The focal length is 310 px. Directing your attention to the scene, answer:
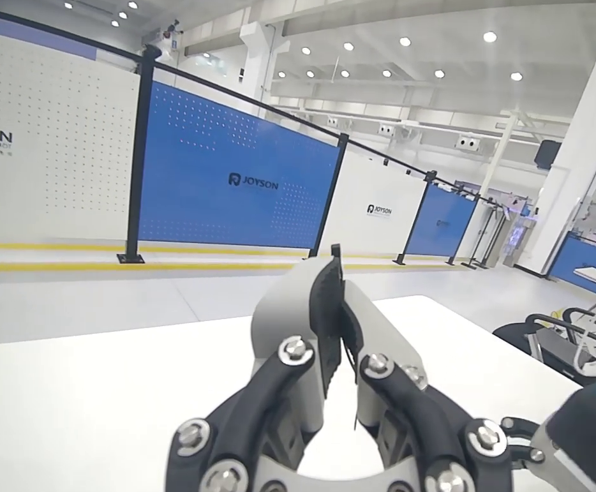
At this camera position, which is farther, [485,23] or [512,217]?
[485,23]

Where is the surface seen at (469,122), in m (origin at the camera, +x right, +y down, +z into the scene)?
(3.779, -2.769, 6.574)

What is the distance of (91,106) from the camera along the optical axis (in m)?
1.618

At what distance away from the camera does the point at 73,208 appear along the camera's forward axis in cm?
174.8

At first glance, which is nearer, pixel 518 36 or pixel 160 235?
pixel 160 235

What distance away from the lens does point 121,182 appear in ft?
5.920

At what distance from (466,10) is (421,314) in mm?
8259

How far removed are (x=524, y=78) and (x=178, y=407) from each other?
8.491m

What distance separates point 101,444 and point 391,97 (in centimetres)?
808.3

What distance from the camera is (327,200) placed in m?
2.719

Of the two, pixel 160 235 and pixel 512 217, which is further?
pixel 512 217

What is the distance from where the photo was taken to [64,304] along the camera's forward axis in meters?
1.500

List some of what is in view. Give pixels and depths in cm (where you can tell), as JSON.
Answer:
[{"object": "tabletop", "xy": [80, 392], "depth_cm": 33.1}, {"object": "zip tie", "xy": [335, 254]}]

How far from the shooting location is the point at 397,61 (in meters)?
7.082

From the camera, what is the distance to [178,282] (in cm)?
195.6

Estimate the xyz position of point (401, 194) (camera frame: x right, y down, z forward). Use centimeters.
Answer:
(109.8, -54.7, 320.4)

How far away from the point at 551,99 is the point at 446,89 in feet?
7.277

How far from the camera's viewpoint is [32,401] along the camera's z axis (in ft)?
1.003
